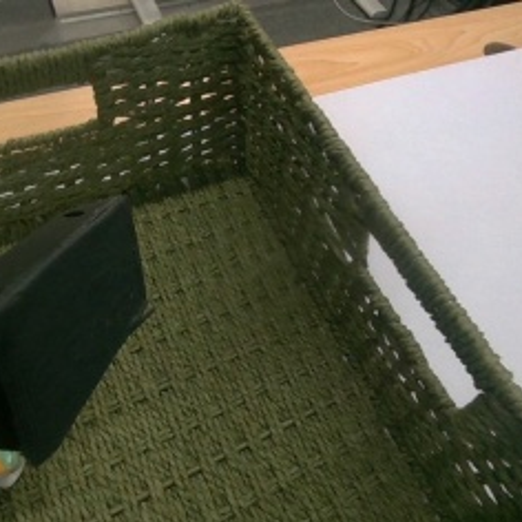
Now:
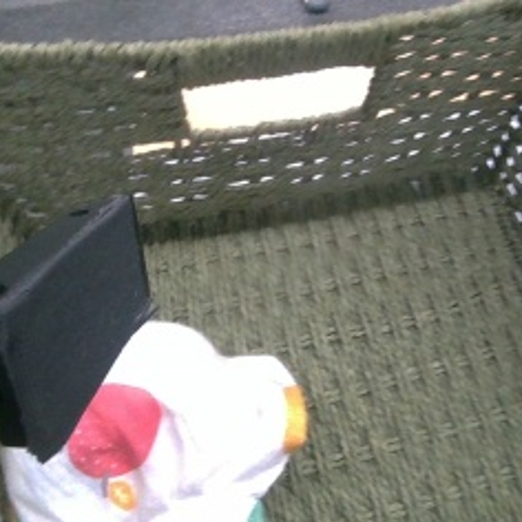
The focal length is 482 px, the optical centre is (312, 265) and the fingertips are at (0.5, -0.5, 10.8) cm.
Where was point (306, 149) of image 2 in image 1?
[57, 158]
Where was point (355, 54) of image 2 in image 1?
[63, 74]
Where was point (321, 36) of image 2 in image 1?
[25, 62]
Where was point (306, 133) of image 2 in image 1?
[55, 145]
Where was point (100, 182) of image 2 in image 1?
out of view
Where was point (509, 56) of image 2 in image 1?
[209, 64]
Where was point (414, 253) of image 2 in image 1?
[181, 233]
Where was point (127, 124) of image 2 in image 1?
out of view
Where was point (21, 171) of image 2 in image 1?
out of view
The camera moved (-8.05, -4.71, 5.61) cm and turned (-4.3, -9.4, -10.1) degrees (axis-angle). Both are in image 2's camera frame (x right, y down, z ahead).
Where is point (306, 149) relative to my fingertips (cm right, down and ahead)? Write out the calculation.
Match in image 1: (57, 158)
Lens distortion: small
Corrected for the turn = (57, 158) rotated by (4.3, 9.4, 10.1) degrees = (170, 93)
Parallax in x = 170 − 306 = -136 px
Pixels from centre = 170 − 312 = -142 px
Depth = (focal length × move right − pixels from centre × move ahead) ÷ parallax = (482 × (-8.05) − (-142) × 5.61) ÷ (-136) = (-3880.1 − (-796.62)) ÷ (-136) = -3083.48 ÷ (-136) = 22.7 cm
Right of the camera = (x − centre x) × depth ÷ focal length = (306 − 312) × 22.7 ÷ 482 = -0.3 cm
Down from the camera = (y − centre y) × depth ÷ focal length = (149 − 265) × 22.7 ÷ 482 = -5.5 cm
From the fingertips = (right, down, depth) − fingertips = (-0.3, -5.5, 22.7) − (0.5, -0.5, 10.8) = (-0.8, -5.0, 11.9) cm
If I closed now, would that point be between the fingertips? no
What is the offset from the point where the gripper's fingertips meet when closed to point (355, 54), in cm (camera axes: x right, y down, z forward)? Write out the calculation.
Match in image 1: (63, 74)
Lens distortion: small
Corrected for the turn = (63, 74) rotated by (4.3, 9.4, 10.1) degrees = (187, 11)
Parallax in x = 187 − 355 = -168 px
Pixels from centre = 187 − 312 = -125 px
Depth = (focal length × move right − pixels from centre × move ahead) ÷ parallax = (482 × (-8.05) − (-125) × 5.61) ÷ (-168) = (-3880.1 − (-701.25)) ÷ (-168) = -3178.85 ÷ (-168) = 18.9 cm
Right of the camera = (x − centre x) × depth ÷ focal length = (355 − 312) × 18.9 ÷ 482 = 1.7 cm
Down from the camera = (y − centre y) × depth ÷ focal length = (54 − 265) × 18.9 ÷ 482 = -8.3 cm
From the fingertips = (right, down, depth) − fingertips = (1.7, -8.3, 18.9) − (0.5, -0.5, 10.8) = (1.2, -7.8, 8.1) cm
If I closed now, would that point be between the fingertips? no
